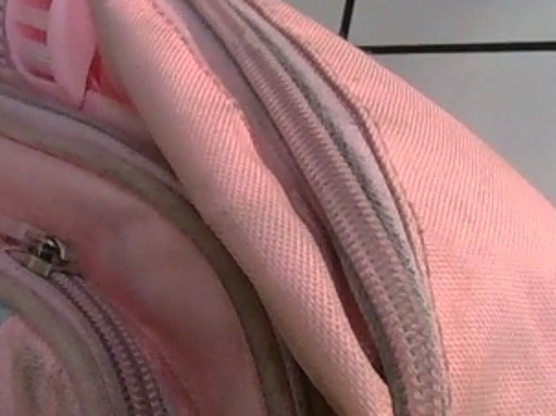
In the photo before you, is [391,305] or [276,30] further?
[276,30]

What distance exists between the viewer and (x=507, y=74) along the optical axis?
0.783ft

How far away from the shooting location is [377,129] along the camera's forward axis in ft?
0.372

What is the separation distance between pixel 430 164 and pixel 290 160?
0.075 feet

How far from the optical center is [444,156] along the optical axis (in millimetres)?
119

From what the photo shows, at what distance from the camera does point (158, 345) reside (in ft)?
0.478

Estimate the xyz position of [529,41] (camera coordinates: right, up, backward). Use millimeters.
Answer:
(86, 57, -239)

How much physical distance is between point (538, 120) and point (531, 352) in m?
0.138

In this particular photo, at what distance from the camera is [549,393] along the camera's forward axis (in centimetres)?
10.8

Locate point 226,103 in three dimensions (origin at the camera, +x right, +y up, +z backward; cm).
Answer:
(-0.8, 1.7, -12.2)

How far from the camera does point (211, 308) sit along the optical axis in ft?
0.438

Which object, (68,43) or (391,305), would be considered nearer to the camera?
(391,305)

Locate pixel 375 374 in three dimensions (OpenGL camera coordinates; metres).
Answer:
(0.013, -0.021, -0.092)

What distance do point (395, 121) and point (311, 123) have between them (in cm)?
1.5

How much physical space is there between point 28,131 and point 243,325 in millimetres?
81

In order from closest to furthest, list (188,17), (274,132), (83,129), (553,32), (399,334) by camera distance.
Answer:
(399,334)
(274,132)
(188,17)
(83,129)
(553,32)

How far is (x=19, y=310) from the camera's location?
0.155 metres

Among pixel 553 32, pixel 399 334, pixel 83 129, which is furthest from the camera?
pixel 553 32

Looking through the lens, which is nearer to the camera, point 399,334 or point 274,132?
point 399,334

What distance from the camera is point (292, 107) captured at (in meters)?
0.115

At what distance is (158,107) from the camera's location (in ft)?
0.411
